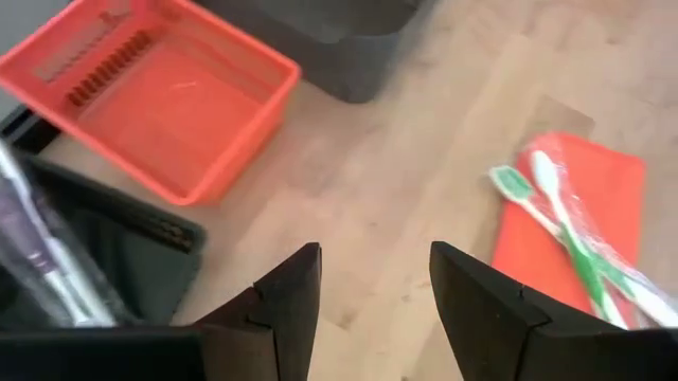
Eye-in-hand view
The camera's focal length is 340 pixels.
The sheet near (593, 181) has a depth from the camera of 264 millimetres.
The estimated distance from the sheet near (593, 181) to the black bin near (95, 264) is 350 millimetres.
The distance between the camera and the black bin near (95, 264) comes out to 200 millimetres.
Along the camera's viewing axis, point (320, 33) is 296 millimetres out.
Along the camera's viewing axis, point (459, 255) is 93 millimetres out.
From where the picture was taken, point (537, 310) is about 64 millimetres away.
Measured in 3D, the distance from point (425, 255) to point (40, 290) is 231 millimetres.
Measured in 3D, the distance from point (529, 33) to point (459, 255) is 307 millimetres.
